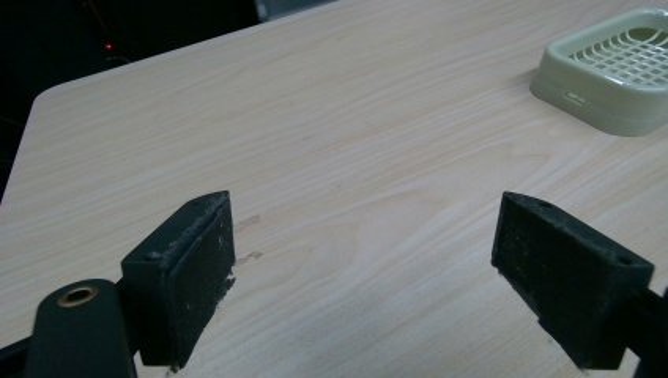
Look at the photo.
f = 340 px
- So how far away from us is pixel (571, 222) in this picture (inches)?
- About 3.1 inches.
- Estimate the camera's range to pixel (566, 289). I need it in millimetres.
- Roughly 74 millimetres.
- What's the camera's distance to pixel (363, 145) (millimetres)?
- Looks like 249 millimetres.
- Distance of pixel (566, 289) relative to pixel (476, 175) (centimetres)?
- 15.0 centimetres or so.
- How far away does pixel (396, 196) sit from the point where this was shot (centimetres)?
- 21.2 centimetres from the camera.
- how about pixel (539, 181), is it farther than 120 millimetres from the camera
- yes
